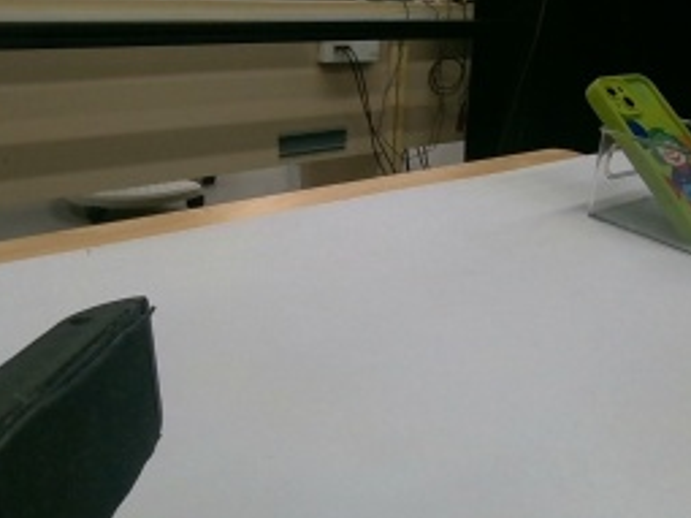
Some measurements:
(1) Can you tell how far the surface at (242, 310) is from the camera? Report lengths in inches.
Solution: 13.4 inches
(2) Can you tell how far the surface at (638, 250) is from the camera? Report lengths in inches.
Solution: 16.7 inches
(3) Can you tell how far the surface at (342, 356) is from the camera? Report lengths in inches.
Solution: 11.7 inches
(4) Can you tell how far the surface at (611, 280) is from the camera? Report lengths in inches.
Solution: 14.9 inches
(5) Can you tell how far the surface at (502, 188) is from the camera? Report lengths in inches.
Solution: 21.8 inches
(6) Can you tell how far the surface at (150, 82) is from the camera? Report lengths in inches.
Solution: 54.9 inches
